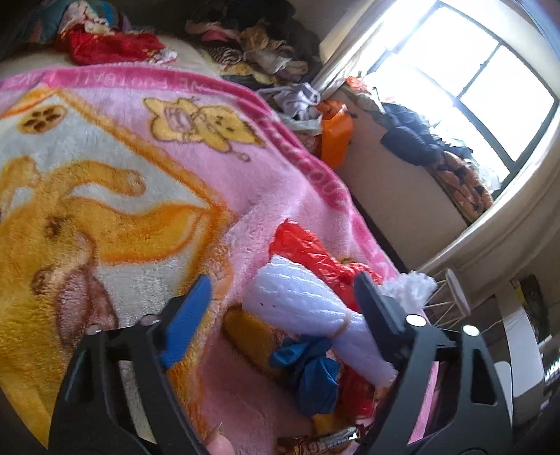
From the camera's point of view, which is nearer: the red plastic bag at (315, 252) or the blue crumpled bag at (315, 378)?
Of the red plastic bag at (315, 252) and the blue crumpled bag at (315, 378), the one in front from the camera's view is the blue crumpled bag.
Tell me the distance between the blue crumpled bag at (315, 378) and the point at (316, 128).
The blue crumpled bag at (315, 378) and the point at (316, 128) sit about 1279 millimetres from each other.
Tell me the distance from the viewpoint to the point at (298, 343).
The camera is separated from the point at (298, 343) by 124 millimetres.
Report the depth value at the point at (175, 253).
In camera coordinates, the point at (175, 253) has a depth of 152 millimetres.
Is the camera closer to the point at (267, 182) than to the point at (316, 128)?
Yep.
